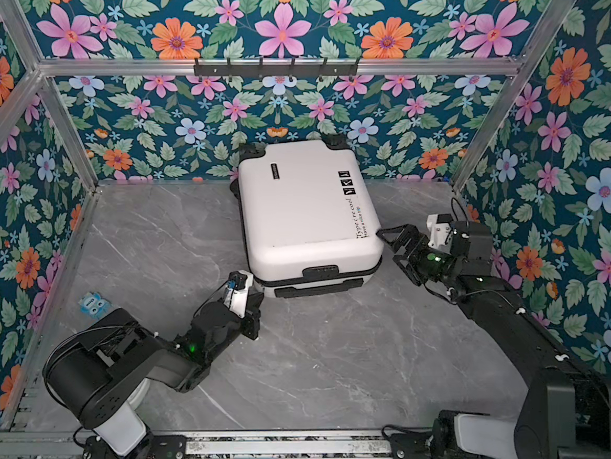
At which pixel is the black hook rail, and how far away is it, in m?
(293, 68), 0.924 m
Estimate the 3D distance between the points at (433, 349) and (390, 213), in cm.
41.2
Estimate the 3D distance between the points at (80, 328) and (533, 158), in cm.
117.1
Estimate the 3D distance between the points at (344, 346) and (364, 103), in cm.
63.8
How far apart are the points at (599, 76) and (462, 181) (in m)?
0.494
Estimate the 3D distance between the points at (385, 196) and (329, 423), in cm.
67.7
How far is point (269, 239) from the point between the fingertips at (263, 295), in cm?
14.0
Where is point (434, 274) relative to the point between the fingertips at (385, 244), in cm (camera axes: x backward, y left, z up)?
12.7, -5.2, -5.0
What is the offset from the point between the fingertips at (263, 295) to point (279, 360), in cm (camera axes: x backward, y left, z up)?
0.8, -3.6, -14.6
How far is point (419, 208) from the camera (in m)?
1.158
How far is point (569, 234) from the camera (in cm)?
83.9
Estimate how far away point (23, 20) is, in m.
0.863
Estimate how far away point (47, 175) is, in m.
1.030
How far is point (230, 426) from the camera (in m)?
0.792
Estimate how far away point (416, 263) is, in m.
0.768
